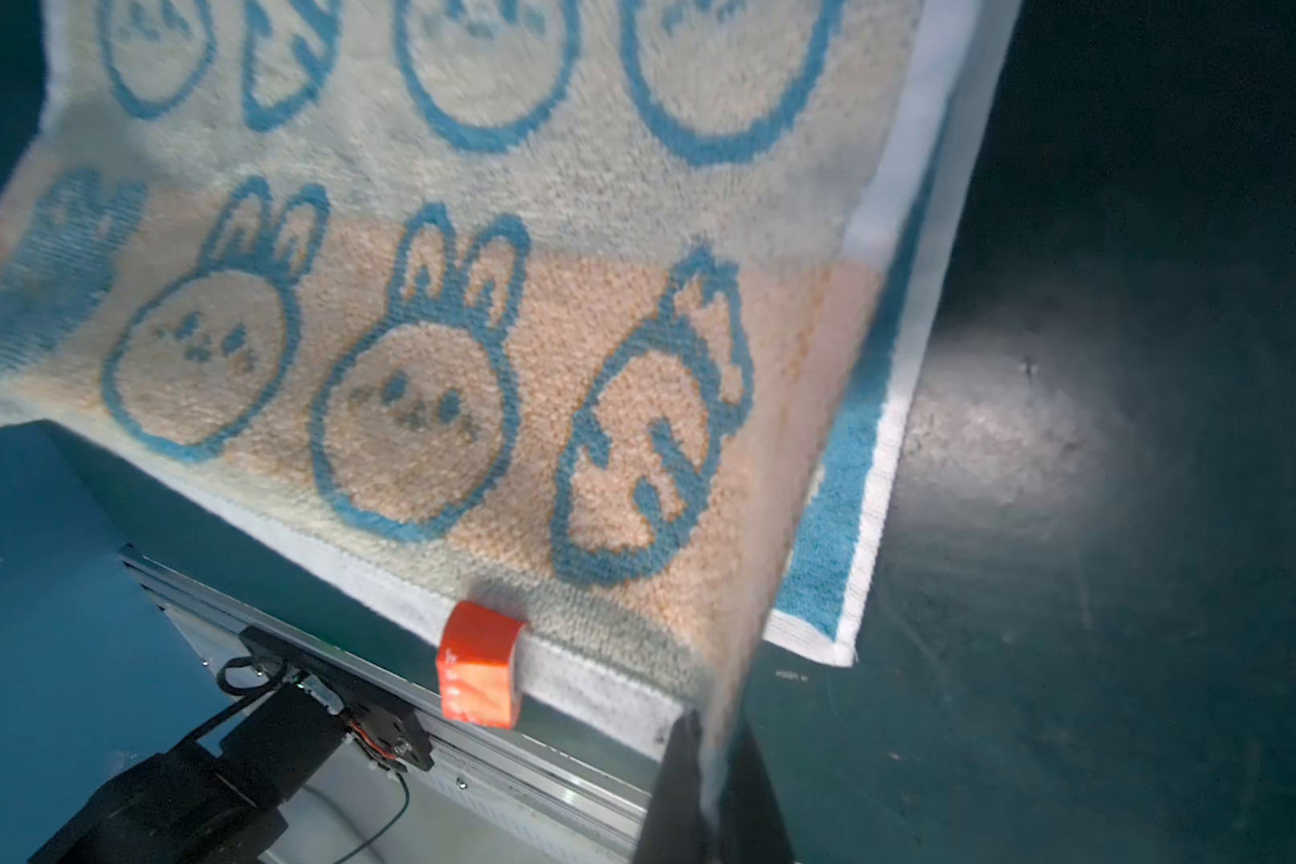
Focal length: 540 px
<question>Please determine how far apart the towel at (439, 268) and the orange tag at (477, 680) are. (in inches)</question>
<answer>3.1 inches.</answer>
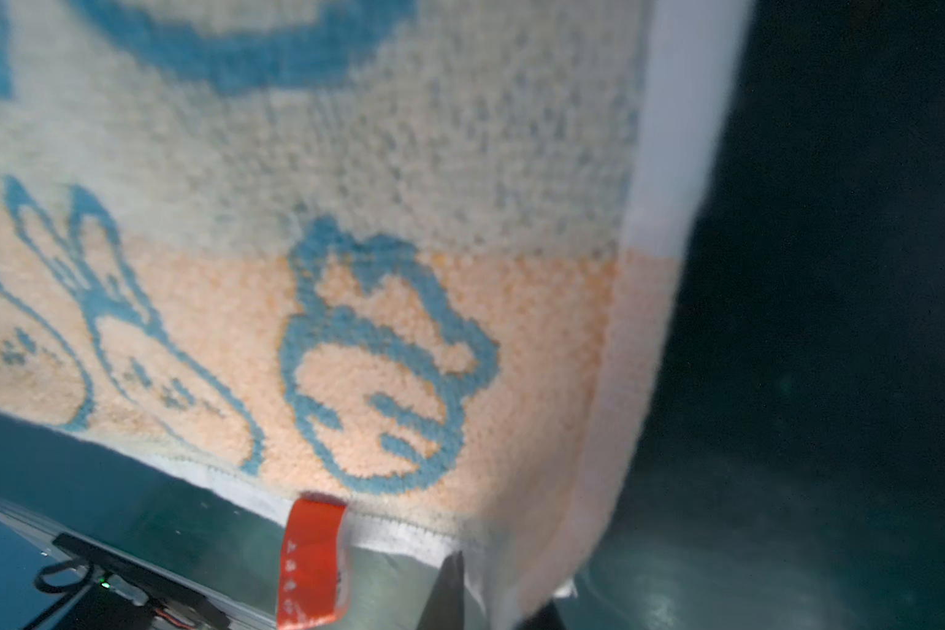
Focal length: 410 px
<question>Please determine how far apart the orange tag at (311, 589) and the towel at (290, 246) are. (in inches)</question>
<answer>3.5 inches.</answer>
